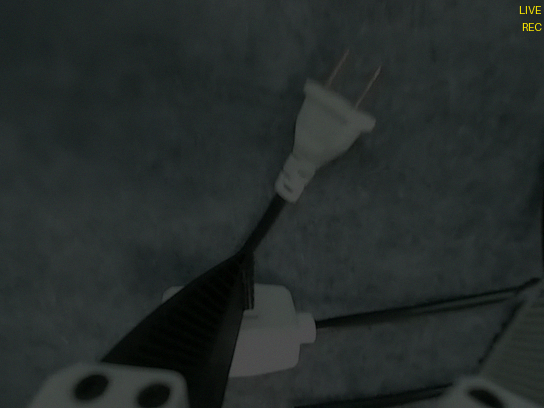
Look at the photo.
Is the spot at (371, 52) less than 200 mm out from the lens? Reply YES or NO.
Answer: YES
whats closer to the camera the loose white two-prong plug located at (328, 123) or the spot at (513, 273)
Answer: The loose white two-prong plug located at (328, 123), it seems.
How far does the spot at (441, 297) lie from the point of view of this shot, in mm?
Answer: Around 154 mm.
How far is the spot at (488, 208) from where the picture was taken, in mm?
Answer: Maybe 141 mm.
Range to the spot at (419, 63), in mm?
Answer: I'd estimate 126 mm.
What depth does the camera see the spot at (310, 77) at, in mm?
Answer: It's roughly 128 mm from the lens.
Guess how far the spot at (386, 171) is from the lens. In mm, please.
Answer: It's about 137 mm away.
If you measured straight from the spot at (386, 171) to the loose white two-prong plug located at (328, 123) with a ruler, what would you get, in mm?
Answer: It comes to 33 mm.
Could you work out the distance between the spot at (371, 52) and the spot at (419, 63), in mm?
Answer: Around 16 mm, point to point.
